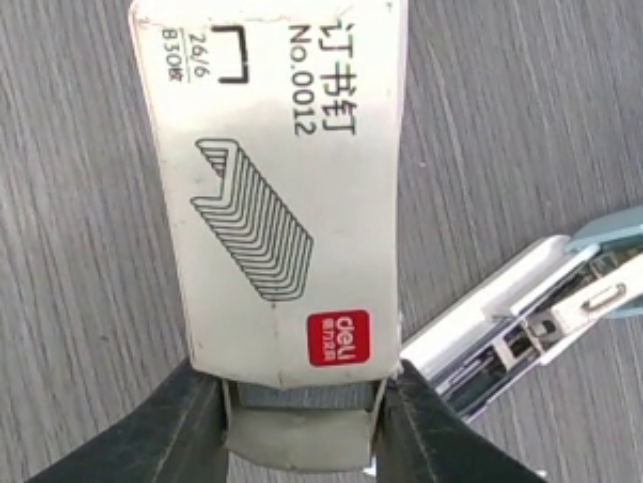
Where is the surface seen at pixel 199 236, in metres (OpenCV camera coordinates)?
(-0.016, -0.001, 0.108)

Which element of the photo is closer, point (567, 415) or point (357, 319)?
point (357, 319)

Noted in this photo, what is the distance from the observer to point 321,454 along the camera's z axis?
0.417 ft

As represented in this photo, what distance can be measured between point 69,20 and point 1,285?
77 mm

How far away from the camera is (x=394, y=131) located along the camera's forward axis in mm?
102

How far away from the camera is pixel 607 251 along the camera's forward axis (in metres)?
0.26

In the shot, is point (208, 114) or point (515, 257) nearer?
point (208, 114)

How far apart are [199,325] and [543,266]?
0.590 ft

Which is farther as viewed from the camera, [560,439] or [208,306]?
[560,439]

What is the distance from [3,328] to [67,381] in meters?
0.02

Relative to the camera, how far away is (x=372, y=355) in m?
0.12

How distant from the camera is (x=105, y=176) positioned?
0.789 ft

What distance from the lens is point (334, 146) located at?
0.10 m

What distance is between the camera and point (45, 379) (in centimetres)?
23.2

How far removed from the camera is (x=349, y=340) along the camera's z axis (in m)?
0.12

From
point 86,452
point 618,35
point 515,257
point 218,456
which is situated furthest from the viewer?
point 618,35

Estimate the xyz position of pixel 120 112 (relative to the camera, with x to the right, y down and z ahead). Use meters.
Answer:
(-0.058, -0.037, 0.243)

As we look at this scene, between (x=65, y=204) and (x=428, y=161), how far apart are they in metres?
0.12

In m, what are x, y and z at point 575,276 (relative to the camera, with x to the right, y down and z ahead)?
(0.078, 0.011, 0.257)

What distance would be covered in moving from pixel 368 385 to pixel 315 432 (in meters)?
0.01

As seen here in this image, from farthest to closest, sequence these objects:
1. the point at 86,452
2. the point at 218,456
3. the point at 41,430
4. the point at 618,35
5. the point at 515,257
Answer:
the point at 618,35, the point at 515,257, the point at 41,430, the point at 218,456, the point at 86,452

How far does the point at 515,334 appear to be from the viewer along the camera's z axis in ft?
0.83

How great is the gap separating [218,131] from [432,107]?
18.5 centimetres
